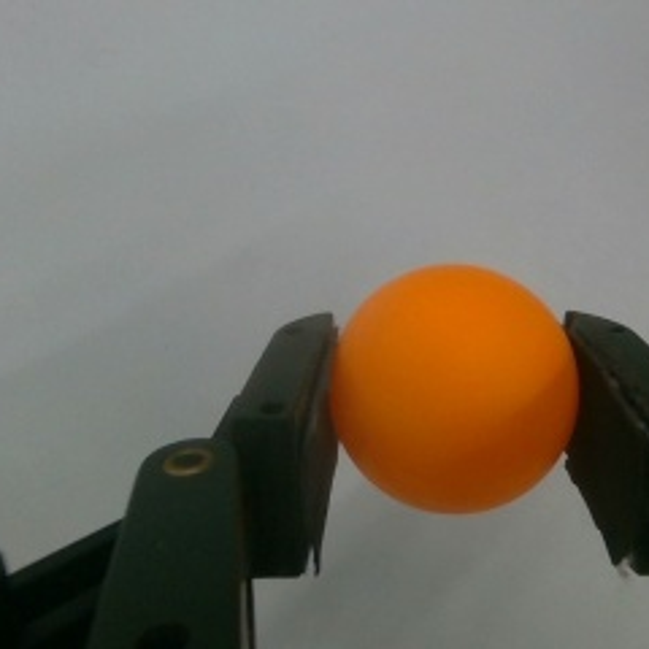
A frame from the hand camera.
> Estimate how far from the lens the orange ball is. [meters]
Roughly 0.077 meters.
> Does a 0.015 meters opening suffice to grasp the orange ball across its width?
No.
